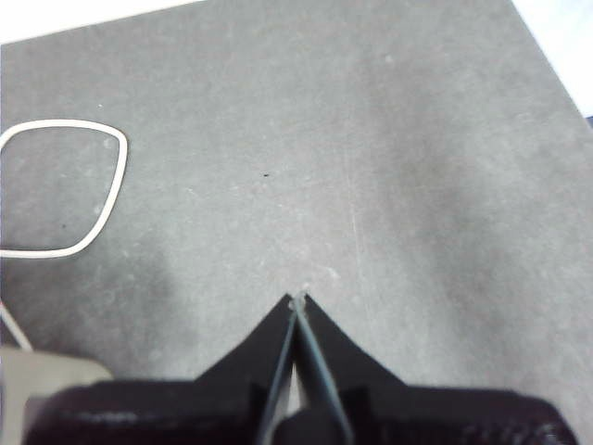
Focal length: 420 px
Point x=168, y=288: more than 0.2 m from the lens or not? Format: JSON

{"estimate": true}

